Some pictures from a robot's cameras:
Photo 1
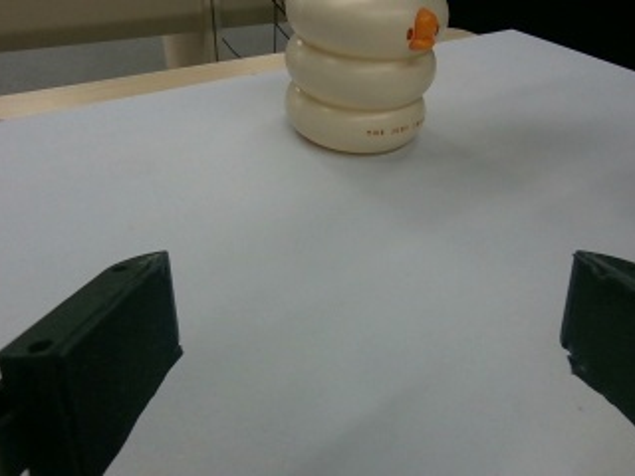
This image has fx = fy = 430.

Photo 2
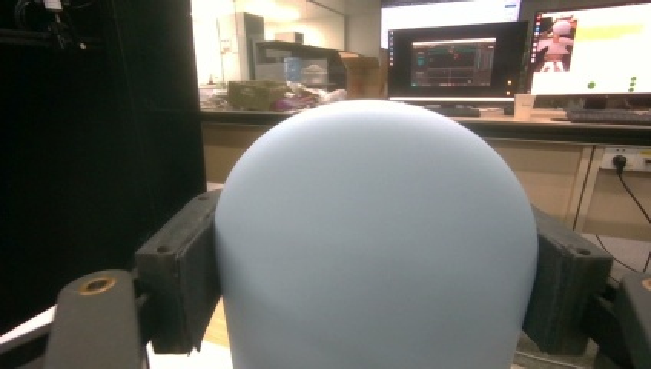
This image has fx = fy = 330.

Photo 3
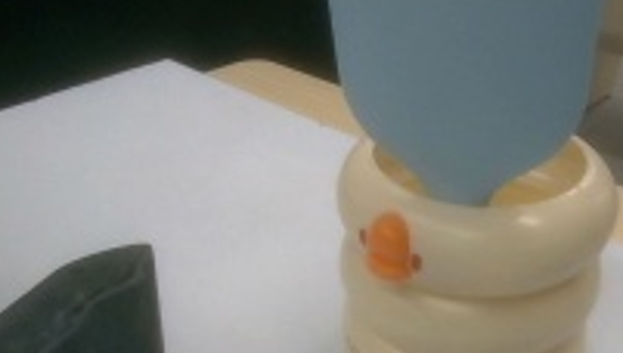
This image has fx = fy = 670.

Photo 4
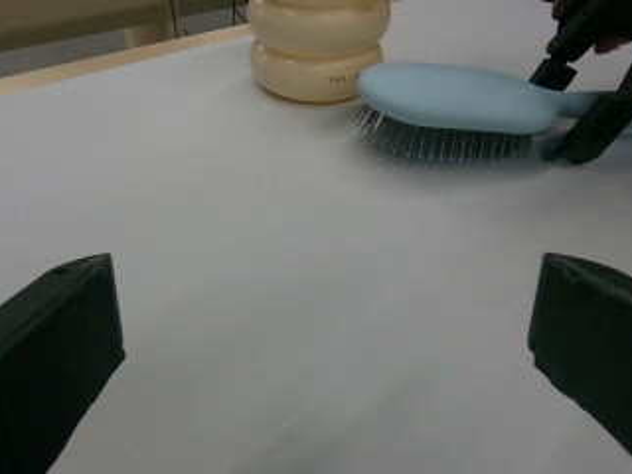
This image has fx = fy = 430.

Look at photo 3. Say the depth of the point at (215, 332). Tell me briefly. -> 12.3 in.
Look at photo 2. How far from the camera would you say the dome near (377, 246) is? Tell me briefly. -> It's roughly 2.7 in from the lens.
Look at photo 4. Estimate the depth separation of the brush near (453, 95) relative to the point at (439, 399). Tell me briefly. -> 3.7 in, approximately.
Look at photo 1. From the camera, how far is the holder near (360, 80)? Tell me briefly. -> That's 10.2 in.
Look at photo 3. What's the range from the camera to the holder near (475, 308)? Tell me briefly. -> 8.7 in or so.
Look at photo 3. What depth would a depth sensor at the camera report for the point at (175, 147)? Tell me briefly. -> Roughly 19.0 in.
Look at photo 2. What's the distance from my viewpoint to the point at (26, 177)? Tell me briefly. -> Maybe 40.8 in.
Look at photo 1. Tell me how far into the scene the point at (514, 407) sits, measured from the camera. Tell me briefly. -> It's roughly 6.5 in from the lens.
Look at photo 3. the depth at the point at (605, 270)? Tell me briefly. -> The camera is 13.2 in from the point at (605, 270).
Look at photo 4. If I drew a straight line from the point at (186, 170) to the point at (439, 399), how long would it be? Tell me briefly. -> Estimated: 7.2 in.
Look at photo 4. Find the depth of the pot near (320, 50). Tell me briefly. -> 11.2 in.
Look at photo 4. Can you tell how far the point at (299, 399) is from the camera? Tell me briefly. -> I'd estimate 5.9 in.
